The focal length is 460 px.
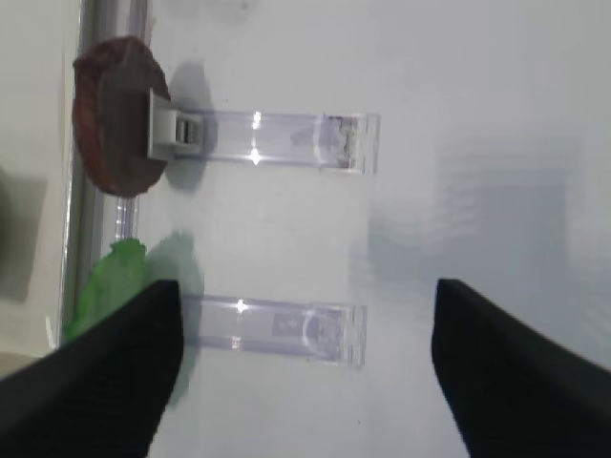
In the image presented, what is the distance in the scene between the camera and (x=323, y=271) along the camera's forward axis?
12.33 inches

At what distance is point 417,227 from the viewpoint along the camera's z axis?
0.305m

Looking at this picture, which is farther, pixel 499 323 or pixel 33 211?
pixel 33 211

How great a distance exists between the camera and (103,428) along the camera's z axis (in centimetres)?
7.9

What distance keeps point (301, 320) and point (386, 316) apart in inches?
2.24

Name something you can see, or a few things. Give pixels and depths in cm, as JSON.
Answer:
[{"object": "lettuce", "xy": [110, 282], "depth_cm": 25.7}]

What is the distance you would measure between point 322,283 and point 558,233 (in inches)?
6.01

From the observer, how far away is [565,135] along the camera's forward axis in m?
0.293

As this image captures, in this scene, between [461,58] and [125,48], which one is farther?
[461,58]

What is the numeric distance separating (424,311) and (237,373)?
13.4 cm

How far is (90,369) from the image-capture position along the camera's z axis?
0.252 ft

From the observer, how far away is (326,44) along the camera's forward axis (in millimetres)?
310

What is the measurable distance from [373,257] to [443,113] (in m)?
0.104

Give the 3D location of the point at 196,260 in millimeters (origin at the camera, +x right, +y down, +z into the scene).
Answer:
(-78, 32, 324)

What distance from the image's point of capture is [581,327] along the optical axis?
11.61 inches

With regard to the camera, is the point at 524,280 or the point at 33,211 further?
the point at 33,211

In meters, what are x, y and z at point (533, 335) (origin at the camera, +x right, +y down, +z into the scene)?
(0.043, 0.023, 0.090)

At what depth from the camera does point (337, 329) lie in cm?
31.3
